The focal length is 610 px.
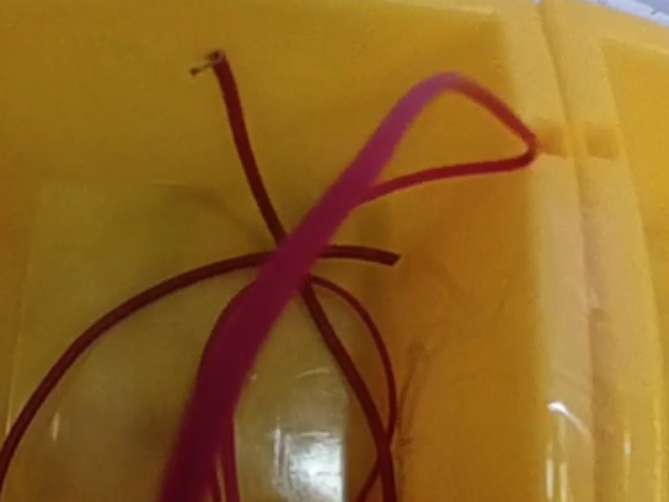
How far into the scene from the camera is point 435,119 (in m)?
0.116

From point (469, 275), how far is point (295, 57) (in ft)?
0.167

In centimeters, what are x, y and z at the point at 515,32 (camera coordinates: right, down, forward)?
(3.3, -3.9, 10.0)

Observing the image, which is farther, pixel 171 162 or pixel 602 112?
pixel 171 162

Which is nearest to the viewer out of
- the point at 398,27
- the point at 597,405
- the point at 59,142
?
the point at 597,405

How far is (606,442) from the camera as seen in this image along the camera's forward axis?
0.250ft

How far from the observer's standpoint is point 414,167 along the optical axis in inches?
5.02

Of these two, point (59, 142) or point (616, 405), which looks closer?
point (616, 405)

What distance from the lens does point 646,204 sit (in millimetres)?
162

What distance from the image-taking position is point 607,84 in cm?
9.9

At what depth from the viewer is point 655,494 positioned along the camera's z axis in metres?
0.074

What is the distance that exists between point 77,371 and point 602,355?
118 mm

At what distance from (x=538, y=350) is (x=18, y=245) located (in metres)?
0.120

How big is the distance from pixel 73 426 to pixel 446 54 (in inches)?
4.69

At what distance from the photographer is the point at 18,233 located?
134 mm

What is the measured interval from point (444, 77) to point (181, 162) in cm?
6.6

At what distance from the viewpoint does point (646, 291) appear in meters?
0.086

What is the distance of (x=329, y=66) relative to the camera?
0.112 m

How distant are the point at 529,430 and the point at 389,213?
0.090 m

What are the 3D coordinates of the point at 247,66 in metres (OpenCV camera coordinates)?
(-0.016, -0.035, 0.111)

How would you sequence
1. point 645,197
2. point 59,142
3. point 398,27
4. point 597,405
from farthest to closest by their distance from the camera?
point 645,197, point 59,142, point 398,27, point 597,405

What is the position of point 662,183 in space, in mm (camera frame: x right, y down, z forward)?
(90, -20, 150)

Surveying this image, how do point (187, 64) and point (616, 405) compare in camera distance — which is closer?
point (616, 405)
